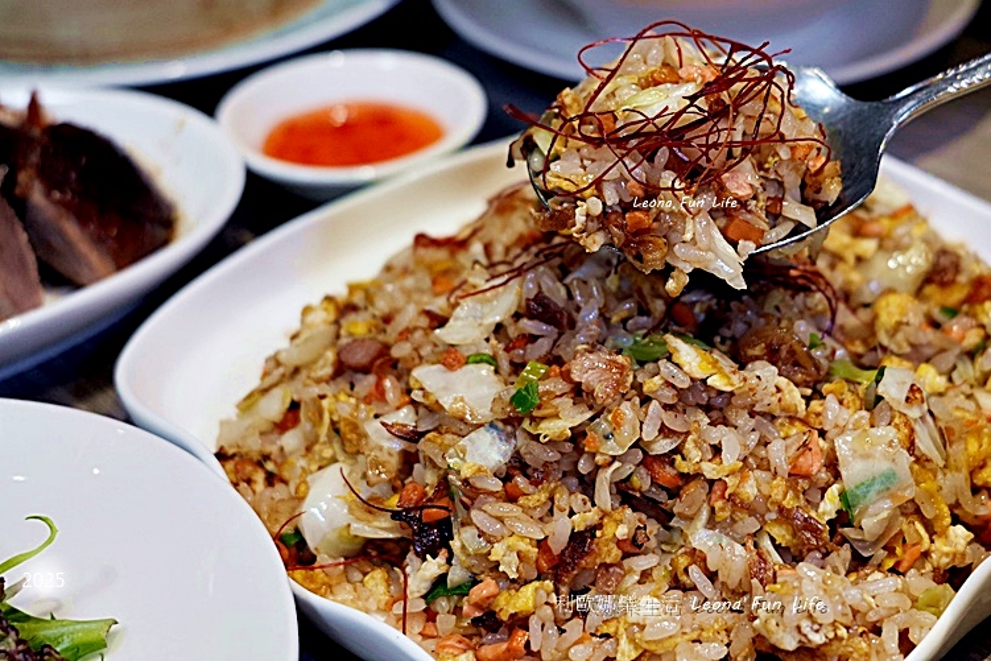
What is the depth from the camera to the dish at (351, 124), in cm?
55.5
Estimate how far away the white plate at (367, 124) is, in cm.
55.5
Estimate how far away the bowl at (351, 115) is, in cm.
55.5
